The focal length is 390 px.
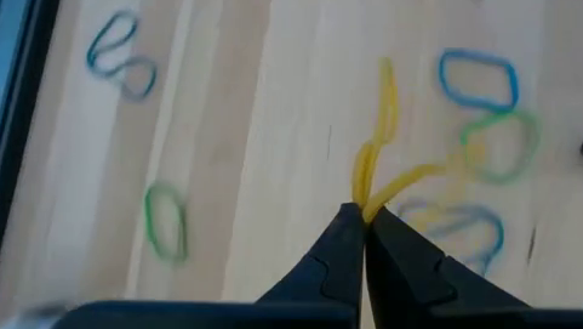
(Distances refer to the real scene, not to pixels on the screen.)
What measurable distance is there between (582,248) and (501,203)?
0.063 meters

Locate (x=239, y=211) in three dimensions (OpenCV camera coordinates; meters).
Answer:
(-0.045, 0.041, 0.347)

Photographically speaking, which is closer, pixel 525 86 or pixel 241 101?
pixel 525 86

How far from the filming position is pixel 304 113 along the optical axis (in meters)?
0.343

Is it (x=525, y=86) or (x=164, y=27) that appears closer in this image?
(x=525, y=86)

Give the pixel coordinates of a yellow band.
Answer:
(365, 169)

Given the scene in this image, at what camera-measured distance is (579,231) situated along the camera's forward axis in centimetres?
27.7

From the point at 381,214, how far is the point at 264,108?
26.8cm

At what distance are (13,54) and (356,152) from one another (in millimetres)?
363

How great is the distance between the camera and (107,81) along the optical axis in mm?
400

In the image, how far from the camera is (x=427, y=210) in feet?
1.008

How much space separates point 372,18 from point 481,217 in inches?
7.50

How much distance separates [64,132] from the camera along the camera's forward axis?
405 millimetres

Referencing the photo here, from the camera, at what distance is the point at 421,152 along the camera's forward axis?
0.314 m

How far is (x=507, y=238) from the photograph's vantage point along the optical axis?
290 millimetres

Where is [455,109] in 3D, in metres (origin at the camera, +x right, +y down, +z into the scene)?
(0.133, -0.044, 0.311)

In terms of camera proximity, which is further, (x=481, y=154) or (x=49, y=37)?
(x=49, y=37)

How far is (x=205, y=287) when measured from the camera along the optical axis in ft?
1.136
